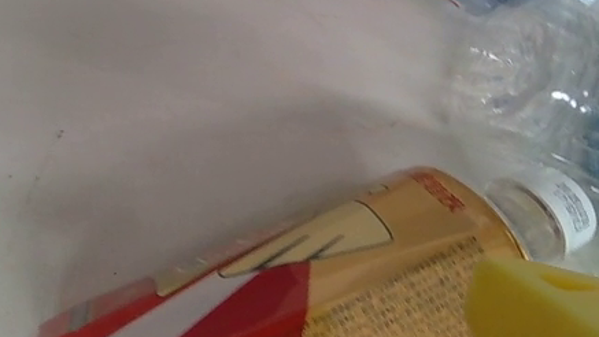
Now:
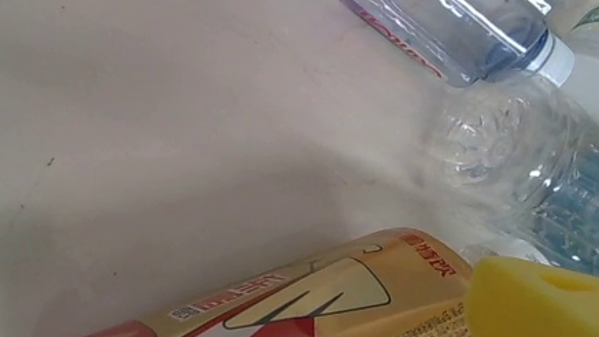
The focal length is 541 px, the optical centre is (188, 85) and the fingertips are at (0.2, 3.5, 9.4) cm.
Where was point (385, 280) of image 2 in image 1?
[389, 219]
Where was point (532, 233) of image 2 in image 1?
[562, 160]
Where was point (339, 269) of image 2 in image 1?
[342, 212]
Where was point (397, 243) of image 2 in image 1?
[405, 182]
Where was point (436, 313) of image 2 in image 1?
[442, 248]
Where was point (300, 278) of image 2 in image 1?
[302, 224]
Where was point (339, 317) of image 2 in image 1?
[336, 258]
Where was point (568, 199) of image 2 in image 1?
[596, 119]
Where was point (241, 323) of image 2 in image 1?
[237, 271]
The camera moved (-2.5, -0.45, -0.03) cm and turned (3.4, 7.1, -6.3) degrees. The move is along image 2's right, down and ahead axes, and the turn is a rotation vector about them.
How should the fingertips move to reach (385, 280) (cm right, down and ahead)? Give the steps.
In image 1: (389, 219)
Lens distortion: small
Corrected for the turn = (389, 219) rotated by (-3.4, -7.1, 6.3) degrees = (301, 266)
Parallax in x = 301 - 385 = -84 px
Pixels from centre = 301 - 188 = 113 px
Depth = (focal length * move right - pixels from centre * move ahead) / parallax = (541 * (-2.5) - 113 * (-0.03)) / (-84) = (-1352.5 - (-3.39)) / (-84) = -1349.11 / (-84) = 16.1 cm
Right of the camera = (x - centre x) * depth / focal length = (385 - 188) * 16.1 / 541 = 5.9 cm
Down from the camera = (y - centre y) * depth / focal length = (280 - 85) * 16.1 / 541 = 5.8 cm
From the fingertips = (right, down, depth) - fingertips = (5.9, 5.8, 16.1) - (0.2, 3.5, 9.4) = (5.7, 2.3, 6.7) cm
Between the fingers? no
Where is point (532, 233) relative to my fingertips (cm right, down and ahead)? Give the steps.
In image 1: (562, 160)
Lens distortion: small
Corrected for the turn = (562, 160) rotated by (-3.4, -7.1, 6.3) degrees = (463, 221)
Parallax in x = 463 - 532 = -69 px
Pixels from centre = 463 - 188 = 275 px
Depth = (focal length * move right - pixels from centre * move ahead) / parallax = (541 * (-2.5) - 275 * (-0.03)) / (-69) = (-1352.5 - (-8.25)) / (-69) = -1344.25 / (-69) = 19.5 cm
Right of the camera: about 12.6 cm
Down from the camera: about 5.4 cm
From the fingertips = (right, down, depth) - fingertips = (12.6, 5.4, 19.5) - (0.2, 3.5, 9.4) = (12.4, 1.9, 10.1) cm
Between the fingers? no
